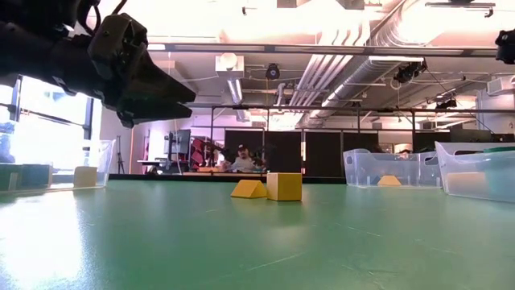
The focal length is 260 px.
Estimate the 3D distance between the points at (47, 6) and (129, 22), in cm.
11.1
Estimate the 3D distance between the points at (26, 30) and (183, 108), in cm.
18.0
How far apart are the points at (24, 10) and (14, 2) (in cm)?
1.0
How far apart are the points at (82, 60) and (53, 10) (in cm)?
5.8
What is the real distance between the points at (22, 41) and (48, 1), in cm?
5.1
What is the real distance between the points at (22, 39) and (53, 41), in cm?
2.7
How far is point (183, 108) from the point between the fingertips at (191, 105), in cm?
2.6
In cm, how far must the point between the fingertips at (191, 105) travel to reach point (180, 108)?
2.7
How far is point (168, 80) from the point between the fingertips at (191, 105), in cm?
4.8
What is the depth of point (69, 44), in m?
0.289
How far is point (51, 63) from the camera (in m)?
0.280
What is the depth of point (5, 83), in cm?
29.7
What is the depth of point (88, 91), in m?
0.299
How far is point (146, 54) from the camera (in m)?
0.289
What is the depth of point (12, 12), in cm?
27.9
